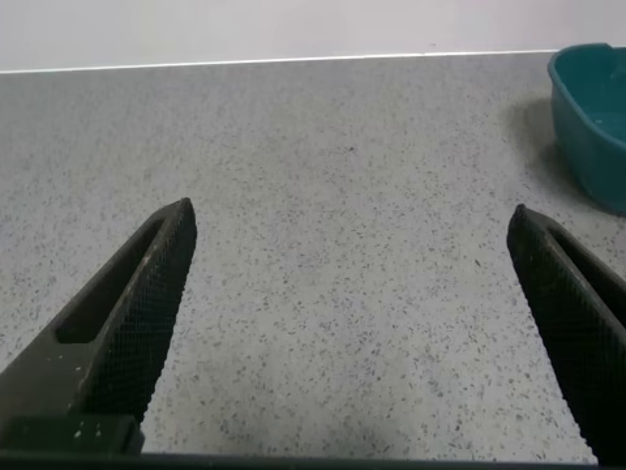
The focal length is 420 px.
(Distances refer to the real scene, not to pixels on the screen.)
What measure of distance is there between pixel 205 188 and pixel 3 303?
0.615 feet

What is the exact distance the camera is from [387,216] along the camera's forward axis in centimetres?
37.2

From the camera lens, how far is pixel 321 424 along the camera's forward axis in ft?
0.82

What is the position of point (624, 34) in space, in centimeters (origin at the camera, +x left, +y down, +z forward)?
(-43.7, -28.1, 58.2)

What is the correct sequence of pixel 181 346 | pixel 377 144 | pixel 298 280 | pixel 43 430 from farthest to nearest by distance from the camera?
1. pixel 377 144
2. pixel 298 280
3. pixel 181 346
4. pixel 43 430

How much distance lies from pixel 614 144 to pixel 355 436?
0.928 feet

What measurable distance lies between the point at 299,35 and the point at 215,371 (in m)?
0.47

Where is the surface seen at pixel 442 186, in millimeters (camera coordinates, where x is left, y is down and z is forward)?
(-122, -46, 395)

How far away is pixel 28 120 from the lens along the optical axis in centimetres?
51.6

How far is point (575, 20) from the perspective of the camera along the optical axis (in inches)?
22.37

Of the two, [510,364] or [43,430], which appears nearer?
[43,430]

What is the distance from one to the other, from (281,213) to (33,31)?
47.2 cm

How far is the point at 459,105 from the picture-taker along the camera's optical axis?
1.629ft

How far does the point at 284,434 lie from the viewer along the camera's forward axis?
247 mm

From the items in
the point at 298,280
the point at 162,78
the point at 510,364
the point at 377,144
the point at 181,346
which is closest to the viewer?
the point at 510,364

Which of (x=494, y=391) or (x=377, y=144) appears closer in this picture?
(x=494, y=391)

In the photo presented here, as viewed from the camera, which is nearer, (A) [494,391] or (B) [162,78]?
(A) [494,391]

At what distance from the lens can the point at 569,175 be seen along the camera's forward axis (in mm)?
400

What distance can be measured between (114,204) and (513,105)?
0.45m

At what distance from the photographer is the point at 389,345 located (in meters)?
0.28

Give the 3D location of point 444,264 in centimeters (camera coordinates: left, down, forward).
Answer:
(-10.3, 2.3, 33.1)

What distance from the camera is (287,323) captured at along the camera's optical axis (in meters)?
0.30

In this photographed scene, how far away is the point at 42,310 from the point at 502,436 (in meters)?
0.33
